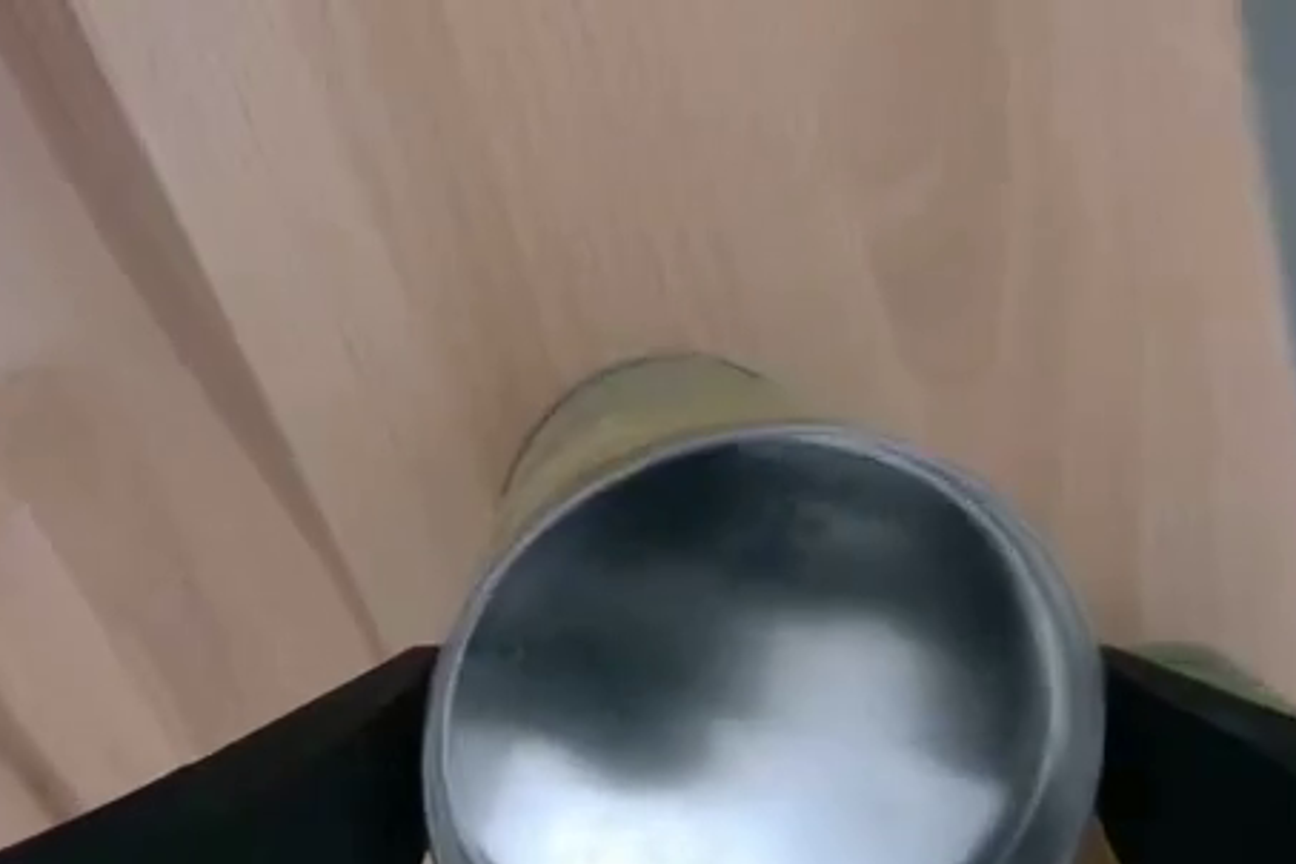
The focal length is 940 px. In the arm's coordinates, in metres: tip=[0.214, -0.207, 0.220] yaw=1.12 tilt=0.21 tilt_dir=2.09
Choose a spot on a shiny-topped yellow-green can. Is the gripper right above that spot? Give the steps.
Shiny-topped yellow-green can: pixel (765, 728)
Where the gripper would land: (777, 678)
Error right in the image ≈ -0.004 m
Error up in the image ≈ -0.001 m
Image right, in the arm's axes = (cos(yaw), sin(yaw)) = (cos(1.12), sin(1.12)) = (0.436, 0.900)
Image up, in the arm's axes = (-sin(yaw), cos(yaw)) = (-0.900, 0.436)
Move = error right * image right + error up * image up = -0.004 * (0.436, 0.900) + (-0.001) * (-0.900, 0.436) = (-0.001, -0.004) m
Target = tip + move = (0.214, -0.207) + (-0.001, -0.004) = (0.213, -0.211) m
Distance to move = sqrt((-0.001)^2 + (-0.004)^2) = 0.004 m
Lined up (within 0.02 m)? 0.004 < 0.02, so yes
